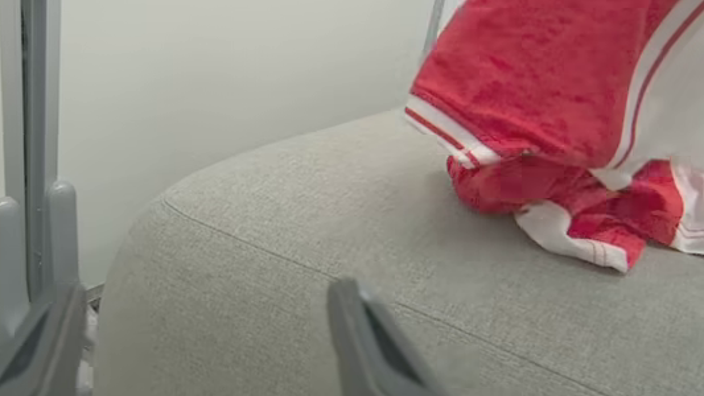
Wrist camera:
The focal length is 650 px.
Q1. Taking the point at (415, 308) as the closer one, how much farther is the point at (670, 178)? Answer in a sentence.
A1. The front-to-back separation from the point at (415, 308) back to the point at (670, 178) is 9.0 centimetres.

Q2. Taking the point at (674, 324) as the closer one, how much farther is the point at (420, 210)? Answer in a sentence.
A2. The front-to-back separation from the point at (674, 324) back to the point at (420, 210) is 8.5 centimetres.

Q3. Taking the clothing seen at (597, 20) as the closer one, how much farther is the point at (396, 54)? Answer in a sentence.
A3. The front-to-back separation from the clothing seen at (597, 20) back to the point at (396, 54) is 101.4 centimetres.

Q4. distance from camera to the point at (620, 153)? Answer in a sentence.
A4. The distance from the camera to the point at (620, 153) comes out to 40.4 centimetres.

